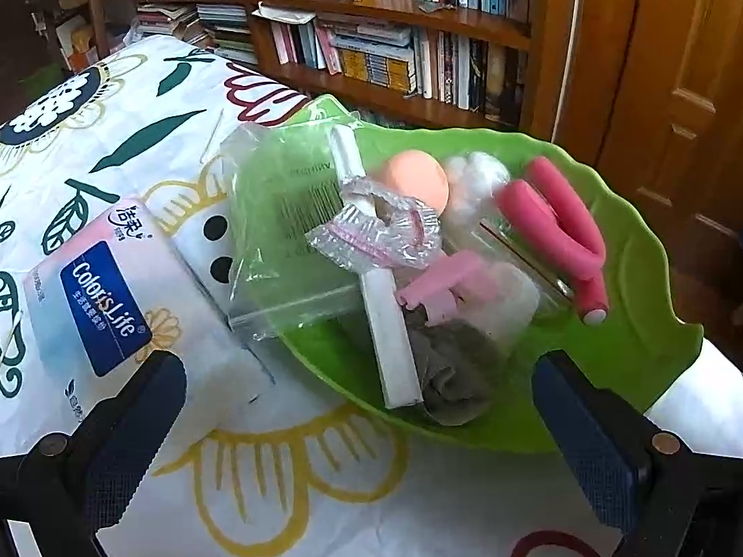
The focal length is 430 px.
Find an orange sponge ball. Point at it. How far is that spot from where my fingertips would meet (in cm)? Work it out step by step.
Where the fingertips would meet: at (361, 341), depth ≈ 13.1 cm
Orange sponge ball: at (419, 177), depth ≈ 20.2 cm
Ahead = object depth − fingertip depth = 20.2 − 13.1 = 7.1 cm
Right of the fingertips ≈ 2.8 cm
Down from the fingertips ≈ -6.1 cm
Total distance = √(ahead² + right² + down²) = √(7.1² + 2.8² + (-6.1)²) = 9.8 cm
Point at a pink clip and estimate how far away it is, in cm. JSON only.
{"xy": [438, 287], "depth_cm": 15.4}
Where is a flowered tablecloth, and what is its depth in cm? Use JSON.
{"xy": [16, 173], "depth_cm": 32.3}
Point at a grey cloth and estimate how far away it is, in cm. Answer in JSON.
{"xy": [452, 369], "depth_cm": 14.9}
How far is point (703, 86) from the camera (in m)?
0.629
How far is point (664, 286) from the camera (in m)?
0.160
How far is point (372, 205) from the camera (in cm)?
17.8
